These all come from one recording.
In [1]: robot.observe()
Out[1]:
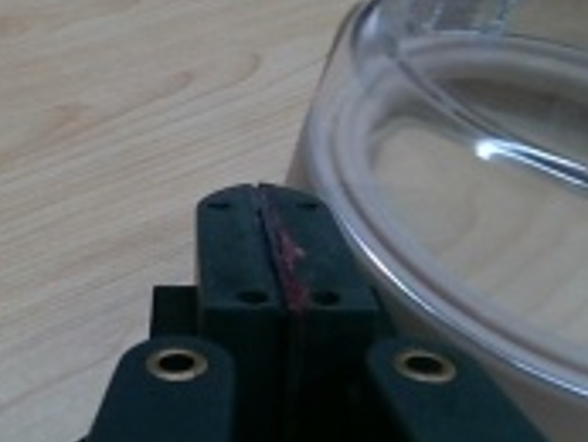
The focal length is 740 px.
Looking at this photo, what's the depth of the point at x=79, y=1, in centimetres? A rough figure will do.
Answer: It's 30 cm away.
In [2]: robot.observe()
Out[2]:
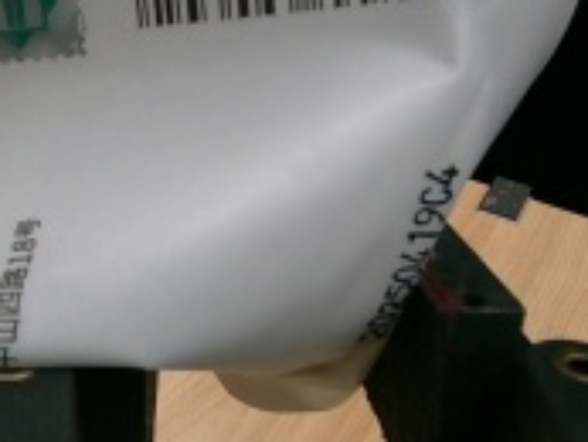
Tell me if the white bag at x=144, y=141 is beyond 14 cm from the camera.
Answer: No.
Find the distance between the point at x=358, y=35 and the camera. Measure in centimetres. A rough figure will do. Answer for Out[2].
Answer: The depth is 7 cm.
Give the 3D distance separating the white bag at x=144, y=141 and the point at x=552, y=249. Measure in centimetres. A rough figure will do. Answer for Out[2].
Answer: Roughly 35 cm in a straight line.
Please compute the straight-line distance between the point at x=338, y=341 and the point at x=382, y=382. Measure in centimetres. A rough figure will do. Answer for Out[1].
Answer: Estimated: 1 cm.
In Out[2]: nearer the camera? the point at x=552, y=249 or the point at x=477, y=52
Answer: Closer: the point at x=477, y=52
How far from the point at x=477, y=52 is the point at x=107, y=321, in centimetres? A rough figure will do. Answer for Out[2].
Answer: Around 4 cm, point to point.
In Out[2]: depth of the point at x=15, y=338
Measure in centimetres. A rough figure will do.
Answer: I'd estimate 6 cm.
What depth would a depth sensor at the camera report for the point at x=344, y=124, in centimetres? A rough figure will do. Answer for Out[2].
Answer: Maybe 7 cm.
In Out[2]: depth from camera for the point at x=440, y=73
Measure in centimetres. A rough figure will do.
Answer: Estimated at 7 cm.
